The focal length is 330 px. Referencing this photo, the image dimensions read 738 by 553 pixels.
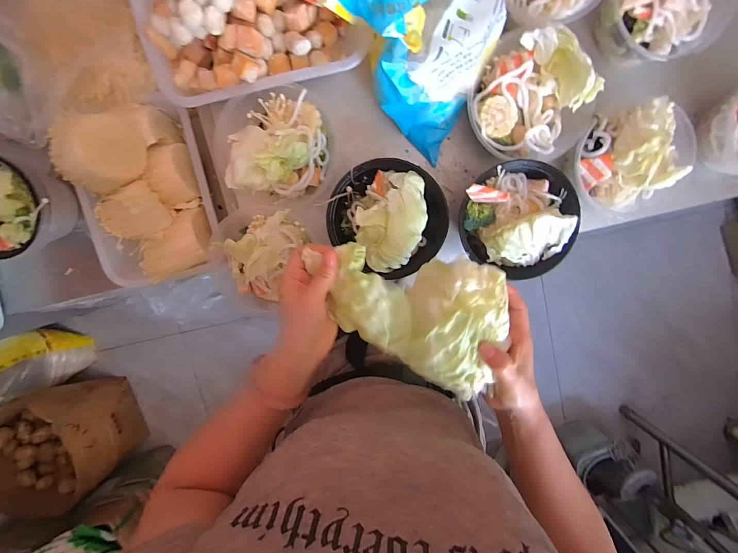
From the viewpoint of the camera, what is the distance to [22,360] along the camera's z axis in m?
1.313

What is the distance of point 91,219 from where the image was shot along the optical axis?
558 millimetres

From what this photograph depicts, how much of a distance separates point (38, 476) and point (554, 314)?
2420 millimetres

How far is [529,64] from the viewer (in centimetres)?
43.5

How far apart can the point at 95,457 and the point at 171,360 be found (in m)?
0.447

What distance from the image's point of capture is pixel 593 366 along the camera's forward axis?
1534mm

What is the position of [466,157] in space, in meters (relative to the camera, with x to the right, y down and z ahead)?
(0.155, -0.190, 0.528)

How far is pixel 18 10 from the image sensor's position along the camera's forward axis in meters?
0.434

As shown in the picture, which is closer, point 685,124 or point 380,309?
point 380,309

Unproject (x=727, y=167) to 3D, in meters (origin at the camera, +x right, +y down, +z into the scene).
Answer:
(0.541, -0.164, 0.499)

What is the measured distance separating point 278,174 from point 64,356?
1651 mm

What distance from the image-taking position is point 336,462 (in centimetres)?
26.8

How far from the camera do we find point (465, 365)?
353 mm

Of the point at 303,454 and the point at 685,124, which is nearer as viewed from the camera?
the point at 303,454

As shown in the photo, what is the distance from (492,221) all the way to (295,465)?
0.403 m

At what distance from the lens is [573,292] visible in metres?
1.435

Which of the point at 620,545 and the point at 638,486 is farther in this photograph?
the point at 638,486

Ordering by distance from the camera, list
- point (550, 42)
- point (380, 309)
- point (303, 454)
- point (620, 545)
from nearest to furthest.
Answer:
1. point (303, 454)
2. point (380, 309)
3. point (550, 42)
4. point (620, 545)

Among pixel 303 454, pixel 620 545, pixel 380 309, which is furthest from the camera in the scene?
pixel 620 545

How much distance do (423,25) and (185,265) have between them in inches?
19.57

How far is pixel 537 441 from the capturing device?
1.226 feet

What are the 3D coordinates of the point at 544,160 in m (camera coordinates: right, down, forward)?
(0.258, -0.170, 0.485)

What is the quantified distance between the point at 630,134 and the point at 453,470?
0.476 meters
